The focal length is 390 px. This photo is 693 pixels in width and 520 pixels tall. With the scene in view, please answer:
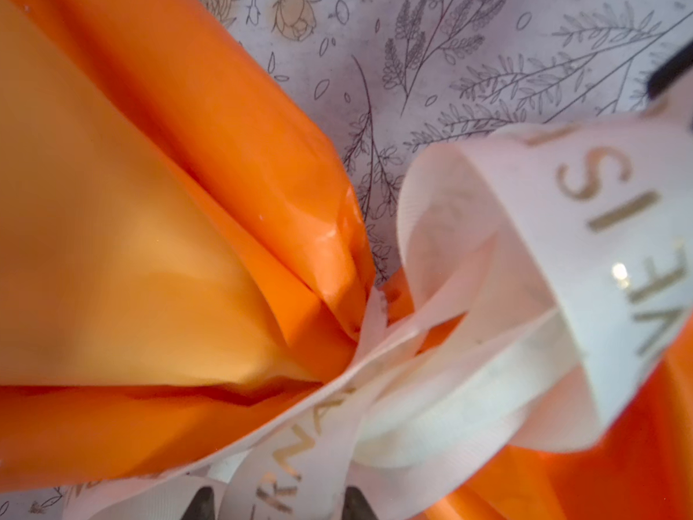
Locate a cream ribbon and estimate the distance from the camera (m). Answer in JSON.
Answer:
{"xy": [585, 257], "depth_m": 0.062}

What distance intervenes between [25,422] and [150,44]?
8.6 centimetres

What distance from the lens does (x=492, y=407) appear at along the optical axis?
0.241 feet

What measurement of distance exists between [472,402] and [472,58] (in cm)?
14.4

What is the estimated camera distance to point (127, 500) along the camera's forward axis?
0.078m

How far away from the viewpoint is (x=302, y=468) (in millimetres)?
77

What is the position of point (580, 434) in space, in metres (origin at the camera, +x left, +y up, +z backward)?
(-0.040, -0.029, -0.074)

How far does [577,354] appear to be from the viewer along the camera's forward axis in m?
0.067

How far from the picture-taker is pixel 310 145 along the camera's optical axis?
0.095 meters

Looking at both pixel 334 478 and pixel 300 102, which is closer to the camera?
pixel 334 478

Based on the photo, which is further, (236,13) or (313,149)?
(236,13)

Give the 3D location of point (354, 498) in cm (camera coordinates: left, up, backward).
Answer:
(-0.1, -5.0, -8.5)

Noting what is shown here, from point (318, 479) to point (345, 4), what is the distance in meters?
0.167

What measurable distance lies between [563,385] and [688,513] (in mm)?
67

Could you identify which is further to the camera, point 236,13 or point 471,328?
point 236,13

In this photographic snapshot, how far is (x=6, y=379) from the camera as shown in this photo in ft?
0.240

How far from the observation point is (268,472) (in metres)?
0.078

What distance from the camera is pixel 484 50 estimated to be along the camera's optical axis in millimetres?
174
